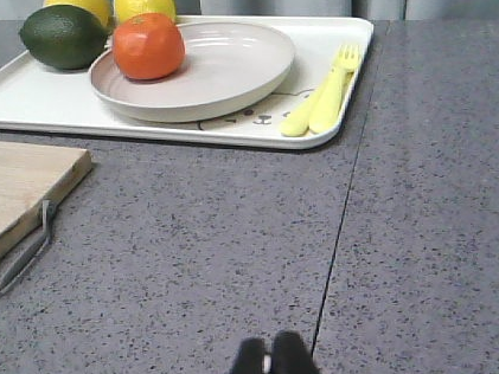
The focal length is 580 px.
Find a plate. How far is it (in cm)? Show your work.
Location: (236, 63)
Edge pixels: (93, 88), (294, 55)
Size in pixels = sqrt((294 - 93)^2 + (88 - 55)^2) = 204 px
Physical size: about 19.5 cm
Depth = focal length * physical size / size in pixels = 580 * 19.5 / 204 = 55.4 cm
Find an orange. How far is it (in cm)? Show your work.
Location: (148, 44)
Edge pixels: (113, 46), (184, 46)
Size in pixels = 184 - 113 = 71 px
Physical size: about 6.8 cm
Depth = focal length * physical size / size in pixels = 580 * 6.8 / 71 = 55.5 cm
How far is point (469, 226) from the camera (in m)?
0.385
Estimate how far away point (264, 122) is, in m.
0.514
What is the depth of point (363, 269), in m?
0.362
